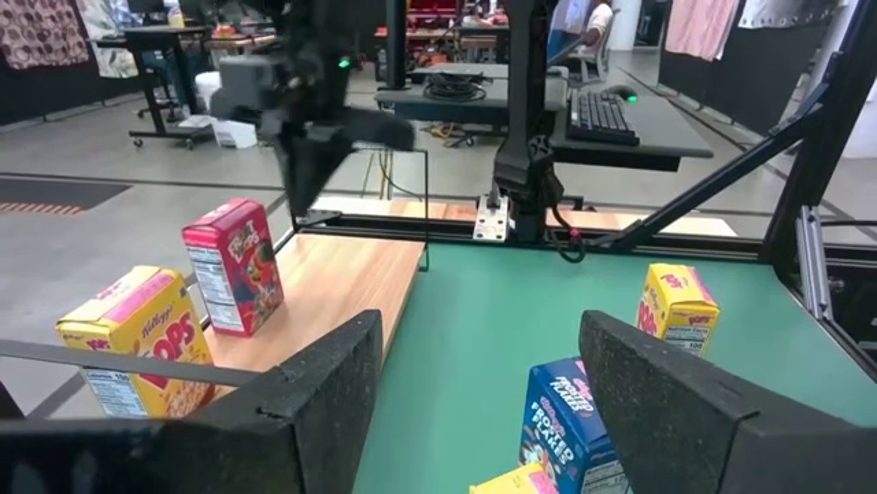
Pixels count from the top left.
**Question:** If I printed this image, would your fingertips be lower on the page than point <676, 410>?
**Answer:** No.

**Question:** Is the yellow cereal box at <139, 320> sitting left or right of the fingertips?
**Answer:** I'd say left.

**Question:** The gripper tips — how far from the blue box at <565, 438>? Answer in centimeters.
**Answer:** About 21 cm straight-line.

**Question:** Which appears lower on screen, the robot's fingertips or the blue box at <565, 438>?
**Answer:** In the photo, the blue box at <565, 438> appears lower than the robot's fingertips.

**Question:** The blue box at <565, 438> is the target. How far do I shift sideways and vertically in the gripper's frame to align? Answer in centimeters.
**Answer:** The alignment correction needed for the blue box at <565, 438> in the gripper's own frame is 7 cm to the right and 15 cm down.

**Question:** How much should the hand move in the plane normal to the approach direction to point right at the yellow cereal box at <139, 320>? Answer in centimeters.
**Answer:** Move the gripper 22 cm to the left and 9 cm down.

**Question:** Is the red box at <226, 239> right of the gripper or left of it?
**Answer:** Going by the photo, left.

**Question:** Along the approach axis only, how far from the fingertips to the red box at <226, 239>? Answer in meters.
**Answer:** About 0.29 m, forward only.

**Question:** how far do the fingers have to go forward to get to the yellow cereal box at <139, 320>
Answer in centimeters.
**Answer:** 17 cm from the fingertips.

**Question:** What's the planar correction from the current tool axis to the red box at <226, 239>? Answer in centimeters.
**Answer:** Aligning the claw with the red box at <226, 239> in the tool frame takes 21 cm to the left and 7 cm down.

